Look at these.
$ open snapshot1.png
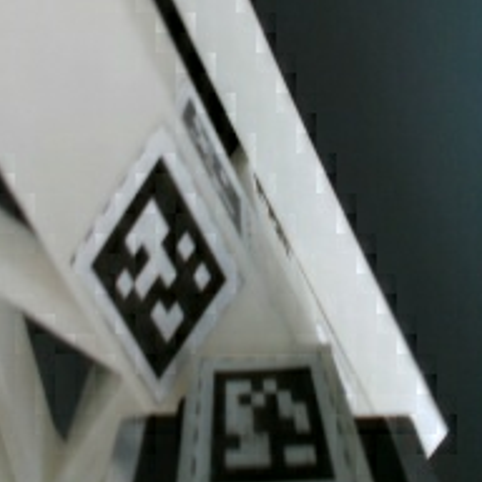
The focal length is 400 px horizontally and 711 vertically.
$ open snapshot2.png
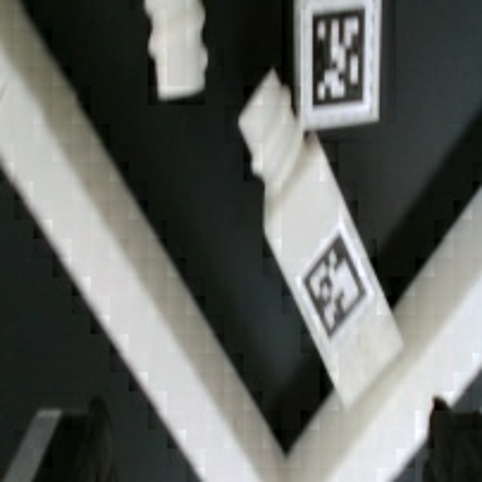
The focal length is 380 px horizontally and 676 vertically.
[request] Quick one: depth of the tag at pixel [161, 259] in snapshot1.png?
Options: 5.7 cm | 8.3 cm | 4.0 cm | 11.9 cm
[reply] 8.3 cm
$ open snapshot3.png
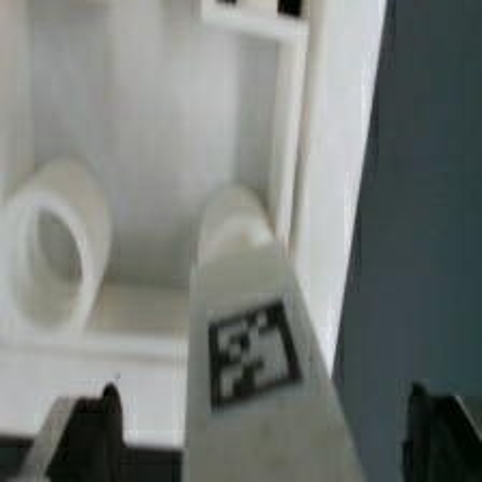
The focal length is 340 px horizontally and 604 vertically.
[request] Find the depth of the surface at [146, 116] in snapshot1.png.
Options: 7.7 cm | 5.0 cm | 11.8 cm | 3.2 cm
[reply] 7.7 cm
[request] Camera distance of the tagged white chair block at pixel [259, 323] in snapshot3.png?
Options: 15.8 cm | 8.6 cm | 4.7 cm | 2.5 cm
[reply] 8.6 cm
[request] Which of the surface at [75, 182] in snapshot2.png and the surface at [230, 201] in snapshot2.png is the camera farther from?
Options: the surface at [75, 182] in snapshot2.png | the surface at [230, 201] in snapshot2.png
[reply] the surface at [230, 201] in snapshot2.png
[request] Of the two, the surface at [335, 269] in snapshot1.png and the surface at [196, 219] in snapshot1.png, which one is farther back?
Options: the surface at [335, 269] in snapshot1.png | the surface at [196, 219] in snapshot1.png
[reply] the surface at [335, 269] in snapshot1.png
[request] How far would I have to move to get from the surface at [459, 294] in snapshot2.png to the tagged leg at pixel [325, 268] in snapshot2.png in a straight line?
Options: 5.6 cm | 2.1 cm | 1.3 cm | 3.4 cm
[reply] 5.6 cm
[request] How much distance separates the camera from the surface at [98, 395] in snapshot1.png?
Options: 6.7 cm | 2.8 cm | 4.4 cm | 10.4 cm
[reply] 10.4 cm
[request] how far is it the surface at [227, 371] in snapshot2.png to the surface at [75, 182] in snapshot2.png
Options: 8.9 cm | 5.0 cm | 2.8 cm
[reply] 8.9 cm
